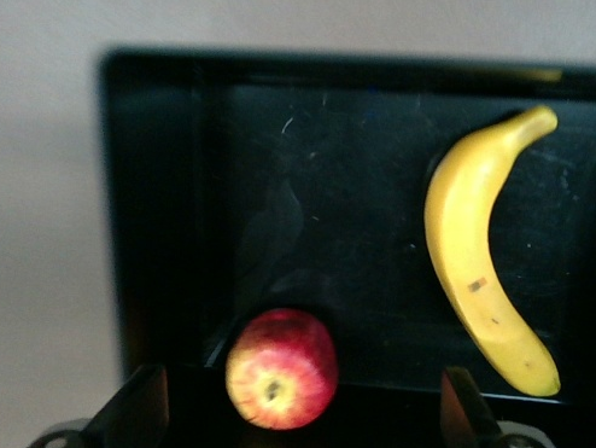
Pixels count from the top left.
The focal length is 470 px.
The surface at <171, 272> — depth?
0.304 metres
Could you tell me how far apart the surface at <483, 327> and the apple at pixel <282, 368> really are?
0.124 metres
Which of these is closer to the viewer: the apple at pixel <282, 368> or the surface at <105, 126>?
The surface at <105, 126>
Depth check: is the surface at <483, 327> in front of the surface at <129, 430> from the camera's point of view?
No
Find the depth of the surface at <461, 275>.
0.270 metres
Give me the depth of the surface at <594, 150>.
0.276 metres
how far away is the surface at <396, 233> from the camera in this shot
0.314 metres
